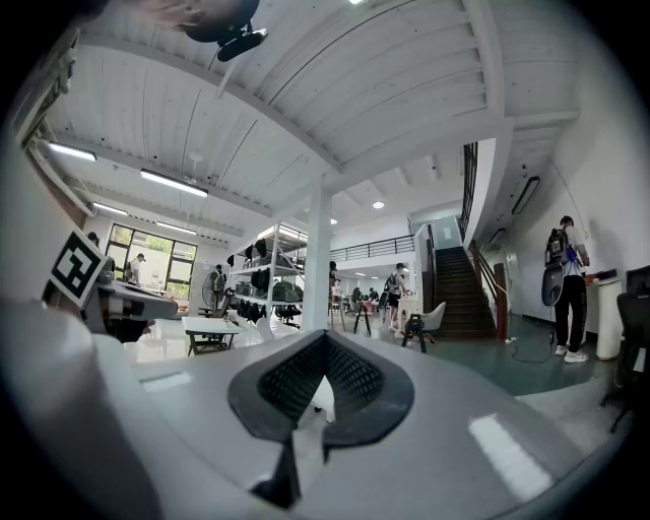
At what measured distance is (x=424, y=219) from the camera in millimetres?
6467

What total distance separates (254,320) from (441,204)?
7.927 metres

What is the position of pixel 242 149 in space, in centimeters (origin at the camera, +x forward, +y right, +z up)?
(162.9, -114.8, 138.4)

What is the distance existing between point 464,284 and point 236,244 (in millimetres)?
7022

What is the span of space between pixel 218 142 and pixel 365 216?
23.489ft

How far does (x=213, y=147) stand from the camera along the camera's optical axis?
4.949ft

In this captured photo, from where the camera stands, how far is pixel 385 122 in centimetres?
127.1

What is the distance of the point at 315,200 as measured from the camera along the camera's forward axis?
2.131 m

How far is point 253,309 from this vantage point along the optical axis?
1.645 m

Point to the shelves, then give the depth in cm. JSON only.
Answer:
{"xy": [259, 285], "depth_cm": 160.0}

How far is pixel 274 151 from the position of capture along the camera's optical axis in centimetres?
172.2

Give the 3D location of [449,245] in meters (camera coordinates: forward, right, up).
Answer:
(5.451, 5.056, 0.379)

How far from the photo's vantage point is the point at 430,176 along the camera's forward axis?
210.94 inches

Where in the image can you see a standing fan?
(209, 287)

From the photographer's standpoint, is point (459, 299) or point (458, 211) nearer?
point (459, 299)

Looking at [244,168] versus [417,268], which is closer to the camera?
[244,168]

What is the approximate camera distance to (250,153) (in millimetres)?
1712

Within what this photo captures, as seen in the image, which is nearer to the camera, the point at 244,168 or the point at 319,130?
the point at 319,130

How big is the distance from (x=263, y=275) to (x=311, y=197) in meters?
1.344
